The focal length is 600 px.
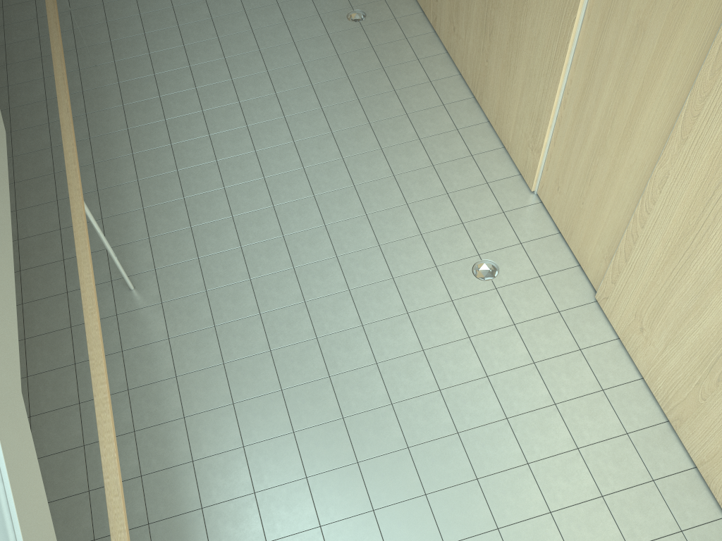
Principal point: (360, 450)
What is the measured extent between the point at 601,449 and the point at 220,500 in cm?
230

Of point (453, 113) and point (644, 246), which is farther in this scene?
point (453, 113)

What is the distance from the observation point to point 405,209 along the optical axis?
4510 millimetres

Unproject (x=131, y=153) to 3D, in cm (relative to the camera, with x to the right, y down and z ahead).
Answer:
(-189, -243, 492)

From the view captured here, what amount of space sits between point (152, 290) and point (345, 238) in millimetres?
1444

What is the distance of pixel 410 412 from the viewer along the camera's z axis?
377 centimetres

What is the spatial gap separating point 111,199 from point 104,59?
1818mm

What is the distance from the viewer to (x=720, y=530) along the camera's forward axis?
336 cm

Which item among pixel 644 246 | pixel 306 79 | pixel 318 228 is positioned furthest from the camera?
pixel 306 79

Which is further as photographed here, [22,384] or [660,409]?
[22,384]

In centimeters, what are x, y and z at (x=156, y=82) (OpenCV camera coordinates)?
(-181, -325, 530)

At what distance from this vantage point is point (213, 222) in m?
4.55

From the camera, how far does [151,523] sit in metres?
3.54

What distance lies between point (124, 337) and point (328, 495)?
187cm

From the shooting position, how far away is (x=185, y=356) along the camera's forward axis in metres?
4.04

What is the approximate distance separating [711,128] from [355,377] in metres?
2.24

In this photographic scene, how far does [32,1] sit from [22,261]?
3.46 m

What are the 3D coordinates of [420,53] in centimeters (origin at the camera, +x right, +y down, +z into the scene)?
(53, -350, 529)

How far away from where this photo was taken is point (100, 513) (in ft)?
11.7

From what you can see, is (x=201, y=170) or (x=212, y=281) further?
(x=201, y=170)

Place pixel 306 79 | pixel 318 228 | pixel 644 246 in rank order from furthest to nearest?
pixel 306 79 → pixel 318 228 → pixel 644 246

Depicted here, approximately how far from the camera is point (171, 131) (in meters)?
5.02

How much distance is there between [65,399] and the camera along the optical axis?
3.94 meters
